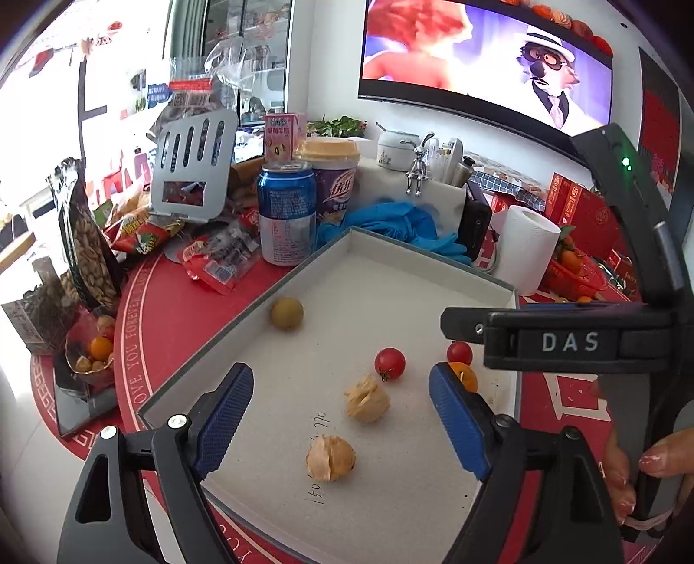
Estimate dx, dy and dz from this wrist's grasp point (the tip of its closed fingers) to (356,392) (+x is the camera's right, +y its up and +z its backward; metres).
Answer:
(0.011, -0.025, -0.029)

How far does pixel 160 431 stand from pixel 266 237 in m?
0.242

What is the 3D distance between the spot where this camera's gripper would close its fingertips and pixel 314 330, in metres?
0.099

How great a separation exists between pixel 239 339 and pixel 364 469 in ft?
0.418

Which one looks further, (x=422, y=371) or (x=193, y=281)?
(x=193, y=281)

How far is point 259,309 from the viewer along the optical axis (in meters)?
0.203

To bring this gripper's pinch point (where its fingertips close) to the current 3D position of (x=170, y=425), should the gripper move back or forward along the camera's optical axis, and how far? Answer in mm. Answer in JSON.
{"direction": "back", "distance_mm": 64}

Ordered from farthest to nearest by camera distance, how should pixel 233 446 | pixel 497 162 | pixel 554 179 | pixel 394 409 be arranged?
pixel 497 162
pixel 554 179
pixel 394 409
pixel 233 446

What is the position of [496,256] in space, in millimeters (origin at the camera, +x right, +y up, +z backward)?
(201, 52, -299)

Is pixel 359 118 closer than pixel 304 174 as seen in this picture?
No

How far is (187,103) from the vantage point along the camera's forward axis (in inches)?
9.74

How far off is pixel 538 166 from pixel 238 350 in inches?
83.79

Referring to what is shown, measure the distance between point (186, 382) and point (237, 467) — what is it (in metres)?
0.064

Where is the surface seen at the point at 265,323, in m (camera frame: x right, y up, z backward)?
(-0.061, -0.022, -0.212)

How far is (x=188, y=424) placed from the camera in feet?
0.227

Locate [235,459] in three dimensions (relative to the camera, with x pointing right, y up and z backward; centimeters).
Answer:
(-6.6, -10.3, -13.6)

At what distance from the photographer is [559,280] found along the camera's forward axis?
289 mm

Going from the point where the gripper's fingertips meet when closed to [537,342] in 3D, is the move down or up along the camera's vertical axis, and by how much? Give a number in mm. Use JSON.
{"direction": "up", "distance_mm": 18}

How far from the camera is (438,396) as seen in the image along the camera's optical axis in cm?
10.3

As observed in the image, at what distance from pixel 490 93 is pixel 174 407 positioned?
2.046 metres

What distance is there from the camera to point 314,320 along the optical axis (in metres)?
0.236

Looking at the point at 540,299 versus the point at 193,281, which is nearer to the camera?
the point at 193,281

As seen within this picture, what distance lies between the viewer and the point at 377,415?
15.3cm

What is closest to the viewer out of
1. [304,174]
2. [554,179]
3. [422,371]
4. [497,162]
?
[422,371]

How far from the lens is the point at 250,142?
1.586m

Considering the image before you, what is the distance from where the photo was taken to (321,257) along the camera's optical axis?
10.64 inches

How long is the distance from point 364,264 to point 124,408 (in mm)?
289
